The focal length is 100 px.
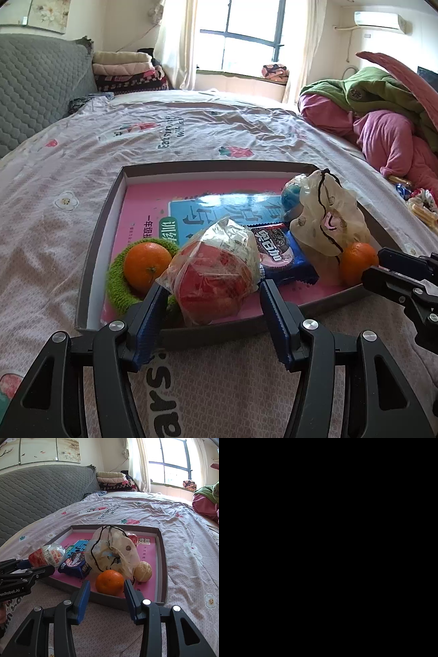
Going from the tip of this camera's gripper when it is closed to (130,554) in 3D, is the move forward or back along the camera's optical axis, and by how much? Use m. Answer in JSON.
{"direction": "forward", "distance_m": 0.022}

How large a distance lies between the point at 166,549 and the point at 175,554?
0.099ft

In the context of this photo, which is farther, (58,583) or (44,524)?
(44,524)

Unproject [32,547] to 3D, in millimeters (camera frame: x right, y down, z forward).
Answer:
(-280, -5, 305)

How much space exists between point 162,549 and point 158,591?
9.3 cm

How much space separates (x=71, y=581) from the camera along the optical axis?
6.91 inches

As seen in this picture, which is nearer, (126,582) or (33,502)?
(126,582)

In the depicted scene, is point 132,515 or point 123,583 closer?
point 123,583

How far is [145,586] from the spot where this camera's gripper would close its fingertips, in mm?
65

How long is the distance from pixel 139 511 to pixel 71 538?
0.37 metres

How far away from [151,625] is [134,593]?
0.121ft

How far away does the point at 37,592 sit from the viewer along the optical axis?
155 millimetres

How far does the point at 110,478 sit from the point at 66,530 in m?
1.71

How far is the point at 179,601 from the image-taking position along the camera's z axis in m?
0.12

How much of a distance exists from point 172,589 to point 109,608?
0.361 feet

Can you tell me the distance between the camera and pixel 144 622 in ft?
0.19

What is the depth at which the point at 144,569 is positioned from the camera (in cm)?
14.6

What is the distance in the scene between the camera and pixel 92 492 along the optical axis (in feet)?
4.81

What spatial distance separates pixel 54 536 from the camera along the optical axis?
364 millimetres

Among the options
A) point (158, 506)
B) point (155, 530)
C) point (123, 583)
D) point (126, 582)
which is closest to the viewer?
point (126, 582)

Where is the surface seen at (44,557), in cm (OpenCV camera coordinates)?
(-11.5, 1.6, 15.8)

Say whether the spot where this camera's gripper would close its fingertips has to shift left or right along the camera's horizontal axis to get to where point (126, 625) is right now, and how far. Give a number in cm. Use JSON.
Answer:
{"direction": "right", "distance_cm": 2.4}

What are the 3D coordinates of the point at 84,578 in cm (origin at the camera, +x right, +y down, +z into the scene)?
(-4.4, 5.4, 17.2)

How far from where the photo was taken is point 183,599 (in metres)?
0.12

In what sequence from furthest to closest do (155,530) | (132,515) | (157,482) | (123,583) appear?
(157,482)
(132,515)
(155,530)
(123,583)

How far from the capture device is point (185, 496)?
1.93 m

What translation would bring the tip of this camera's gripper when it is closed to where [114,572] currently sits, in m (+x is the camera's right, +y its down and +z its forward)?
(0.008, -0.015, 0.005)
